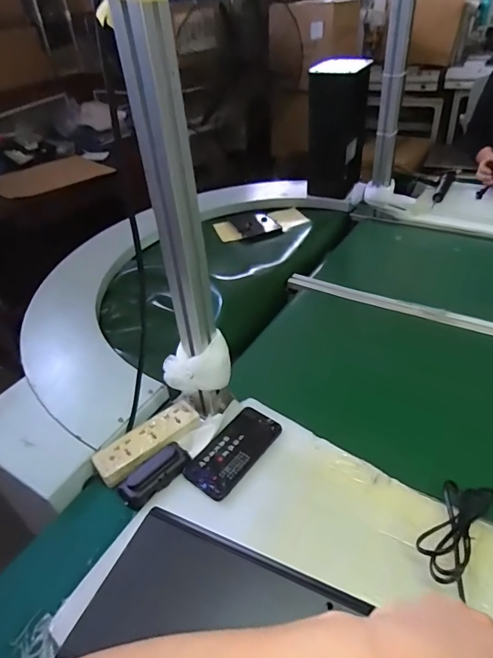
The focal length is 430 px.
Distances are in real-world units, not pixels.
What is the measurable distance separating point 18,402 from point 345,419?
1.928 feet

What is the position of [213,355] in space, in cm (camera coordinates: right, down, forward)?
(-5.0, 4.0, 64.8)

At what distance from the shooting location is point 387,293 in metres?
1.335

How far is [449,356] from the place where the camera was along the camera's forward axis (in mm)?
767

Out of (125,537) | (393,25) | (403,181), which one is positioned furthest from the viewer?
(403,181)

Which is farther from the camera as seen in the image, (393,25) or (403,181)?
(403,181)

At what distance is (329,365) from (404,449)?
7.89 inches

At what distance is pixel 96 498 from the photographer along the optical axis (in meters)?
0.622

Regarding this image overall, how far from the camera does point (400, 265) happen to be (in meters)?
1.299

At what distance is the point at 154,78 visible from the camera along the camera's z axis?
1.378ft

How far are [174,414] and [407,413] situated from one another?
419 millimetres

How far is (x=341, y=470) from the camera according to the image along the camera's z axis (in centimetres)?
62.0

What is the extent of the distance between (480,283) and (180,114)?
1.040 meters

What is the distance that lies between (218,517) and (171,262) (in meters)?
0.343

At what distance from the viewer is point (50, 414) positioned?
2.372 feet

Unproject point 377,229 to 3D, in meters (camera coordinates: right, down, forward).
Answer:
(0.390, -0.297, 1.290)

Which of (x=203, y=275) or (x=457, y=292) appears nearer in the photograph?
(x=203, y=275)

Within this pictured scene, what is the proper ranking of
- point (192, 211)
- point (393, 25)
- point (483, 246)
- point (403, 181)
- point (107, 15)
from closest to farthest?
point (107, 15), point (192, 211), point (393, 25), point (483, 246), point (403, 181)

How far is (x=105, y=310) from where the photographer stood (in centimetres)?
101.1

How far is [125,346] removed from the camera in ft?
3.181

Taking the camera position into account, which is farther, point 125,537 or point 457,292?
point 457,292

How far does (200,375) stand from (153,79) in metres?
0.389

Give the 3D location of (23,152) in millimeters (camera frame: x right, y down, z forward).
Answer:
(-1078, -852, 2082)
